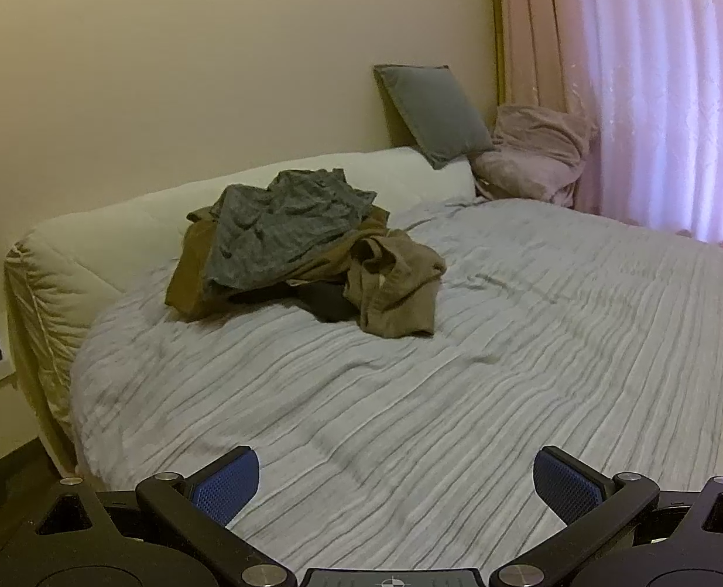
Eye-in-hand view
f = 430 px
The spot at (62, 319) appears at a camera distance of 27.8 in.
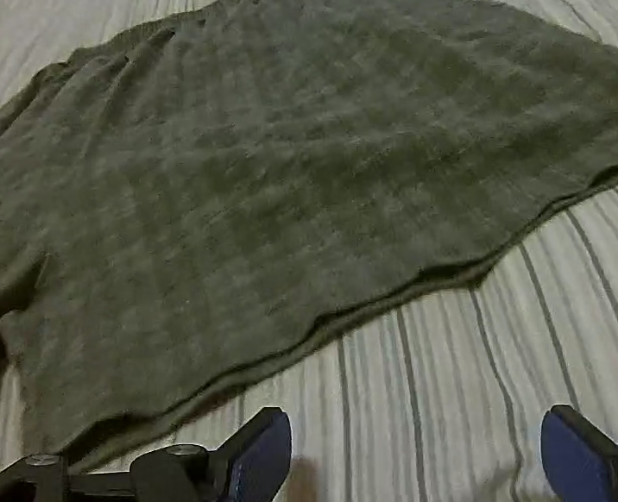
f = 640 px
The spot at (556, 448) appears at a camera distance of 4.3 in.
